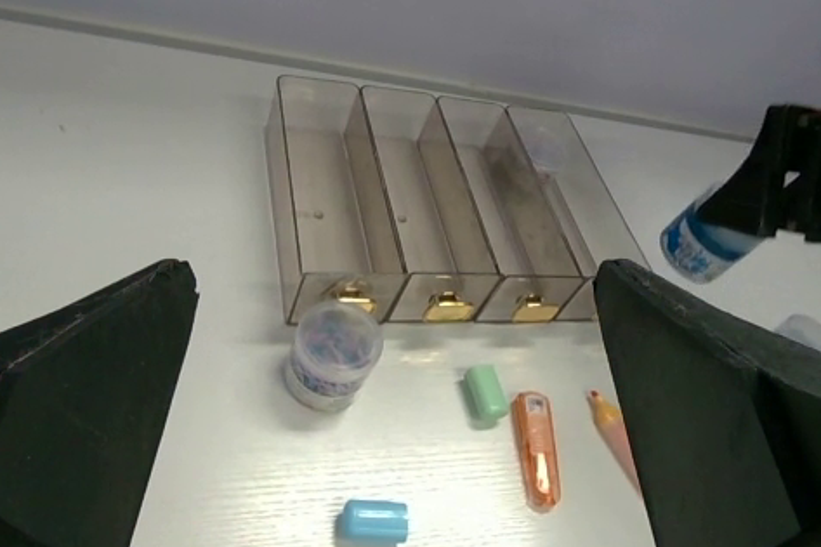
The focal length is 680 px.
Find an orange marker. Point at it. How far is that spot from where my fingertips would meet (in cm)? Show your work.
Where the fingertips would meet: at (392, 271), depth ≈ 14.9 cm
Orange marker: at (532, 417), depth ≈ 50.6 cm
Ahead = object depth - fingertip depth = 50.6 - 14.9 = 35.7 cm
Right of the fingertips ≈ 9.0 cm
Down from the fingertips ≈ 14.8 cm
Straight-line distance = sqrt(ahead^2 + right^2 + down^2) = sqrt(35.7^2 + 9.0^2 + 14.8^2) = 39.7 cm
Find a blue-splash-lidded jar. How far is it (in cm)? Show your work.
Pixel: (702, 249)
Edges: (682, 210), (729, 266)
Size in the image = sqrt((729 - 682)^2 + (266 - 210)^2) = 73 px
Actual size ≈ 6.0 cm
Depth = focal length * actual size / size in the image = 680 * 6.0 / 73 = 55.9 cm
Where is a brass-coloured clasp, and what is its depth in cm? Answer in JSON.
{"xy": [446, 308], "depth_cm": 52.7}
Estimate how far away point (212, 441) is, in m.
0.429
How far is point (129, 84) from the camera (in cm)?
62.0
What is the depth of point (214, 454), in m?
0.424
